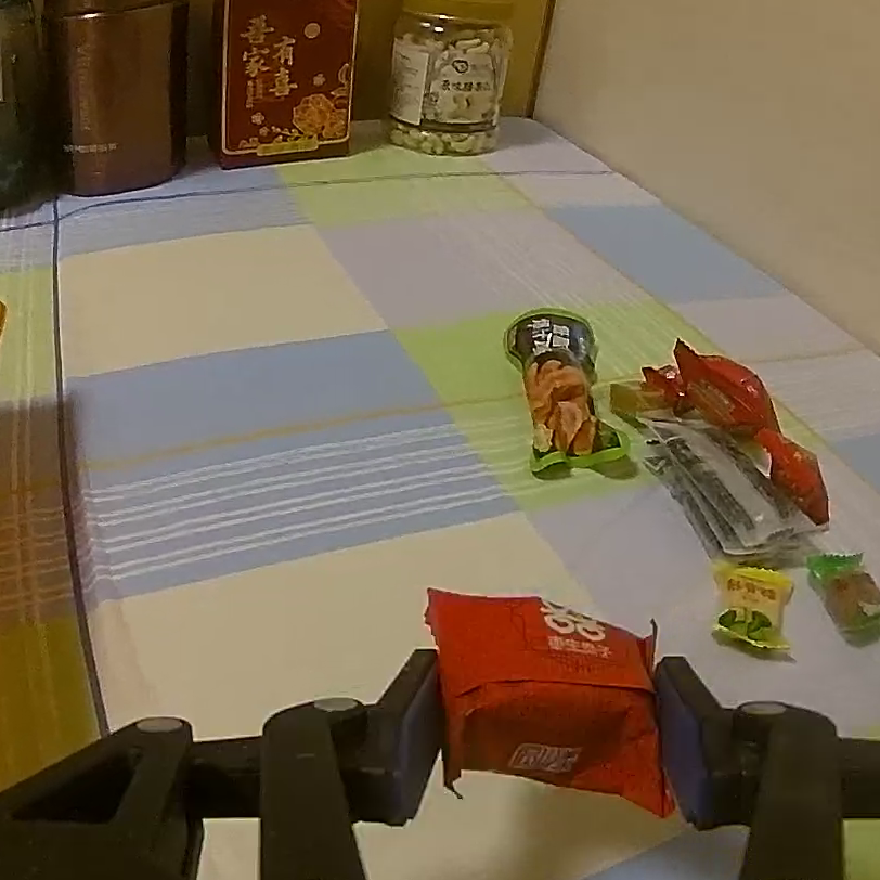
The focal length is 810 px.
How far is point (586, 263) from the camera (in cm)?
51.4
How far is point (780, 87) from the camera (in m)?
0.510
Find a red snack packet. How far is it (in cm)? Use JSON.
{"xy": [547, 691], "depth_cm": 13.4}
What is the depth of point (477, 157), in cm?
64.2
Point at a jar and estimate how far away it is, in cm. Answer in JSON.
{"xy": [451, 36], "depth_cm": 57.6}
